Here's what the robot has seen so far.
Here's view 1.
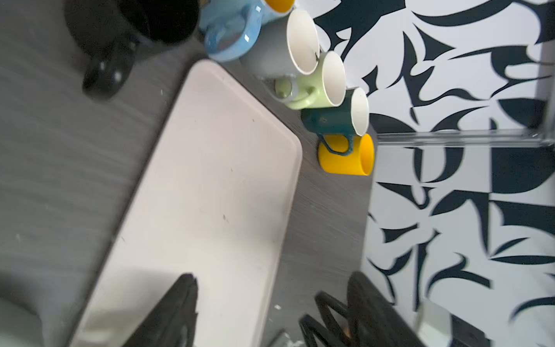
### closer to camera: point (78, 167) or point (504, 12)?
That's point (78, 167).

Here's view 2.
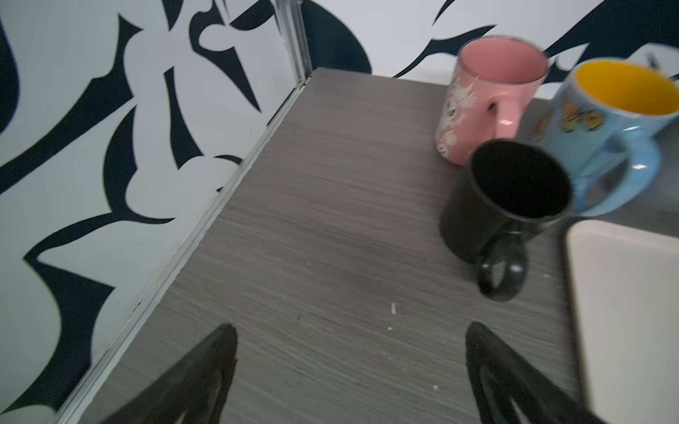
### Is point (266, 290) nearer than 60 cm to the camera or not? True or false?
true

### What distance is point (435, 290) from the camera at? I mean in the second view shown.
It's 24.2 cm away.

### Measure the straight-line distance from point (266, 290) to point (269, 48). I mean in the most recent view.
Estimated: 39.7 cm.

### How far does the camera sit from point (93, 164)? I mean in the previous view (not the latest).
Depth: 24.3 cm.

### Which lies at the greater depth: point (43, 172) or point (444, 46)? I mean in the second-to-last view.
Point (444, 46), I'd say.

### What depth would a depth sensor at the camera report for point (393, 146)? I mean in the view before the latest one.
Somewhere near 94.1 cm.

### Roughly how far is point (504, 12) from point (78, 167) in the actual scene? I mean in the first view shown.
Estimated: 67.5 cm.

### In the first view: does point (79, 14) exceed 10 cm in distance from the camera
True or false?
true

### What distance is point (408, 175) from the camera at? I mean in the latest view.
Maybe 32.1 cm.

